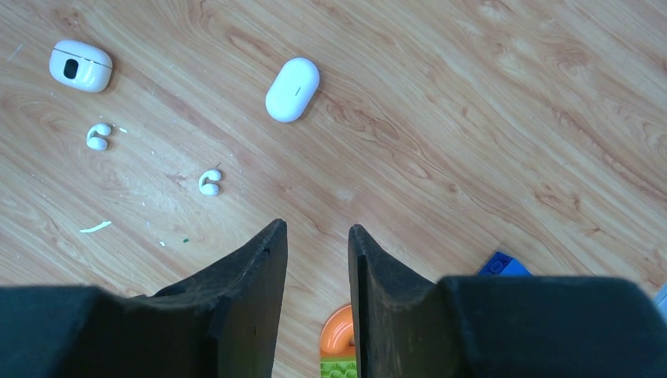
| camera-to-spot at (432, 36) distance | 35.7 cm. |
| camera-to-spot at (17, 95) distance | 34.5 cm. |
| camera-to-spot at (437, 16) distance | 35.6 cm. |
| camera-to-spot at (307, 216) distance | 36.1 cm. |
